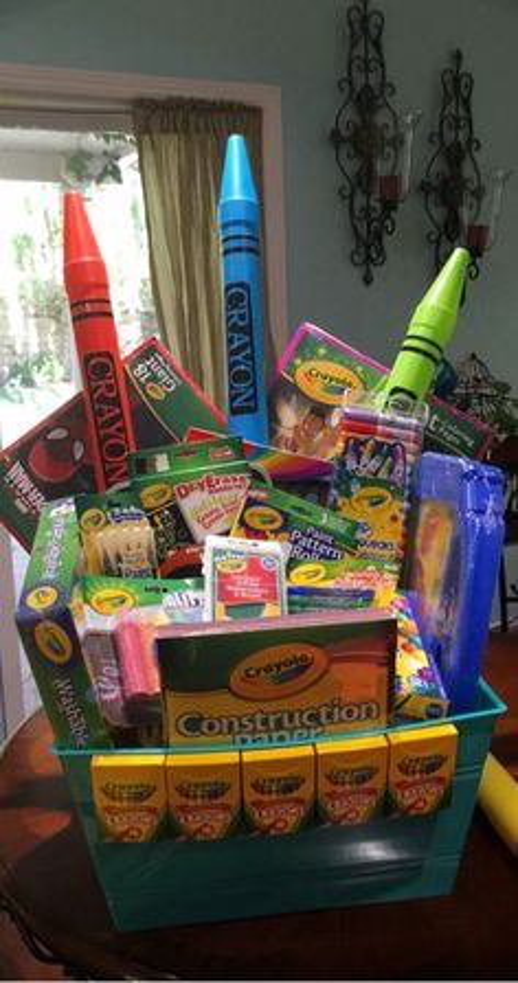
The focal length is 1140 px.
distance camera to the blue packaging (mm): 1088
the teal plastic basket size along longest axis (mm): 337
